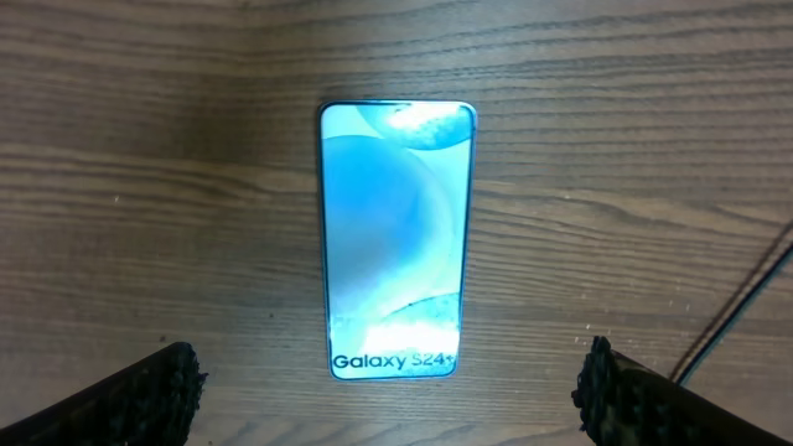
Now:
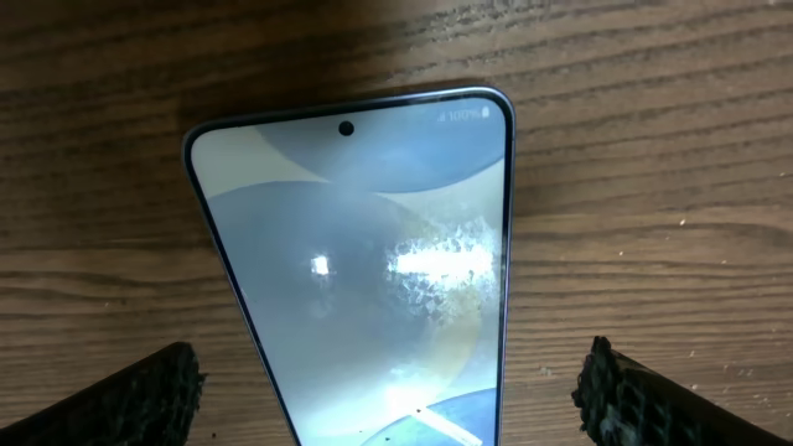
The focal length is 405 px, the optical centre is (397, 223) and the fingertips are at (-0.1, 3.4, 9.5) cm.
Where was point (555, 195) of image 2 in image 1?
[497, 169]
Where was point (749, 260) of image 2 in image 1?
[608, 229]
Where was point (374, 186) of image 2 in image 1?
[405, 144]
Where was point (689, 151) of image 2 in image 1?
[566, 154]
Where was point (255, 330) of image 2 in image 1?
[325, 235]
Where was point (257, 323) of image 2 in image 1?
[327, 231]
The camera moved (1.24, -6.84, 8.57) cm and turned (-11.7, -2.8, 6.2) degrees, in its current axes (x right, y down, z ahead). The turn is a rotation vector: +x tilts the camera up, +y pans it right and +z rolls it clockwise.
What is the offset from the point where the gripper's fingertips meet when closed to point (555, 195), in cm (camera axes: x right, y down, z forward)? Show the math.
In image 1: (497, 169)
Lens distortion: small
Without the rotation = (497, 169) rotated by (11.7, 2.8, -6.2) degrees = (513, 67)
Shift in y = 67 - 195 = -128 px
Pixels from centre = 67 - 223 = -156 px
Depth = (focal length * move down - pixels from centre * move ahead) / shift = (405 * (-6.84) - (-156) * 8.57) / (-128) = (-2770.2 - (-1336.92)) / (-128) = -1433.28 / (-128) = 11.2 cm
Right of the camera = (x - centre x) * depth / focal length = (555 - 397) * 11.2 / 405 = 4.4 cm
Down from the camera = (y - centre y) * depth / focal length = (195 - 223) * 11.2 / 405 = -0.8 cm
Offset = (right, down, depth) - fingertips = (4.4, -0.8, 11.2) - (-0.1, 3.4, 9.5) = (4.5, -4.2, 1.7) cm
Would closing now pinch that exact spot? no
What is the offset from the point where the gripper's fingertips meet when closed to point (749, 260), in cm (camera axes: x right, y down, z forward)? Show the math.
In image 1: (608, 229)
Lens distortion: small
Without the rotation = (608, 229) rotated by (11.7, 2.8, -6.2) degrees = (634, 119)
Shift in y = 119 - 260 = -141 px
Pixels from centre = 119 - 223 = -104 px
Depth = (focal length * move down - pixels from centre * move ahead) / shift = (405 * (-6.84) - (-104) * 8.57) / (-141) = (-2770.2 - (-891.28)) / (-141) = -1878.92 / (-141) = 13.3 cm
Right of the camera = (x - centre x) * depth / focal length = (749 - 397) * 13.3 / 405 = 11.6 cm
Down from the camera = (y - centre y) * depth / focal length = (260 - 223) * 13.3 / 405 = 1.2 cm
Offset = (right, down, depth) - fingertips = (11.6, 1.2, 13.3) - (-0.1, 3.4, 9.5) = (11.7, -2.2, 3.8) cm
Would closing now pinch that exact spot? no
